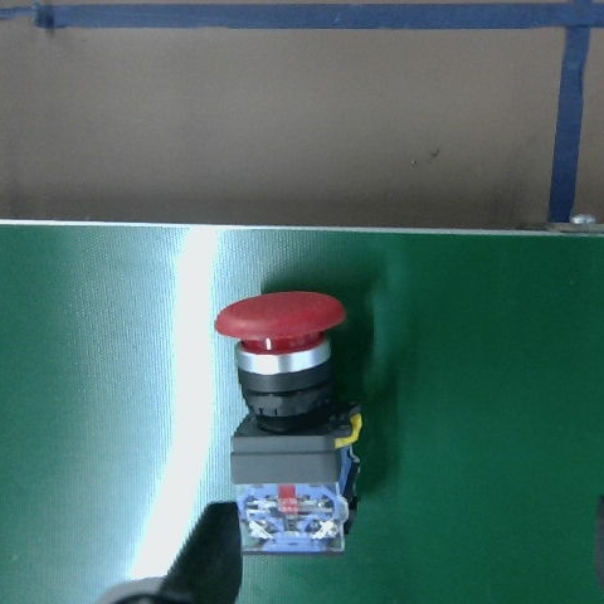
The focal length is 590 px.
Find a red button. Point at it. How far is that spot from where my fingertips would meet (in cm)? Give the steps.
Where the fingertips would meet: at (414, 512), depth ≈ 16.0 cm
Red button: at (283, 321), depth ≈ 17.1 cm
Forward = object depth − fingertip depth = 17.1 − 16.0 = 1.1 cm
Right of the fingertips ≈ -3.7 cm
Down from the fingertips ≈ -5.2 cm
Distance = √(forward² + right² + down²) = √(1.1² + (-3.7)² + (-5.2)²) = 6.5 cm
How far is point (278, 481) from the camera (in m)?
0.174
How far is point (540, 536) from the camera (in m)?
0.199
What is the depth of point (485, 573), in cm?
20.3
